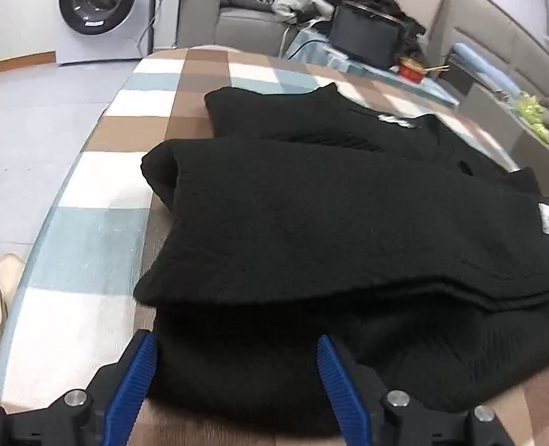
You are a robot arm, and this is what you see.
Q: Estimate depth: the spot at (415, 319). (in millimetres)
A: 162 mm.
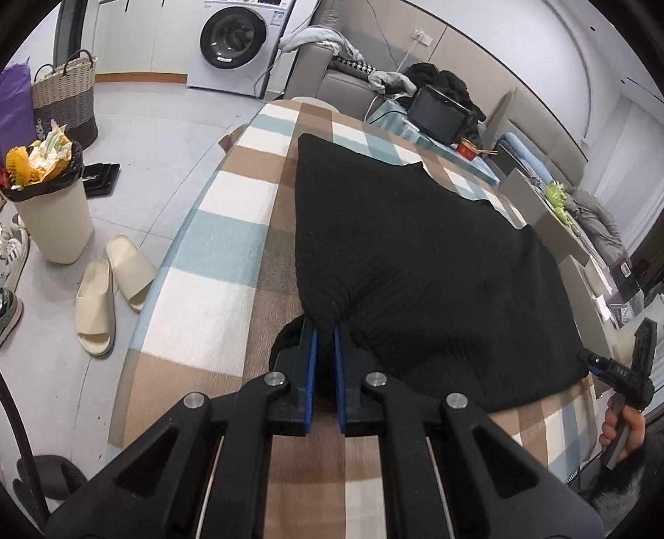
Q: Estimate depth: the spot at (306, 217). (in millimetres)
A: 216 mm.
